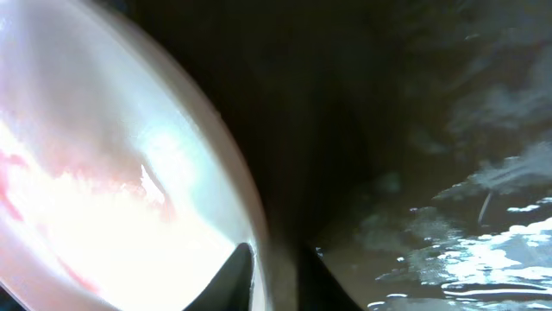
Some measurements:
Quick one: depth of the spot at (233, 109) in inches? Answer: 3.3
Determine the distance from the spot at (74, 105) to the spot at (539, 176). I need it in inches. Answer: 5.5
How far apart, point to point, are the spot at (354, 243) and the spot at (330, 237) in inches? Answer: 0.3
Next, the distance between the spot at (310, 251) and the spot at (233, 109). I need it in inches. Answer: 1.9
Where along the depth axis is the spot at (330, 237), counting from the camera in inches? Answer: 3.5
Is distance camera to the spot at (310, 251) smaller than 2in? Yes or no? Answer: no
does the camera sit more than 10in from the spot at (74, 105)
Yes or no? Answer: no
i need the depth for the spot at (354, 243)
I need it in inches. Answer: 3.4
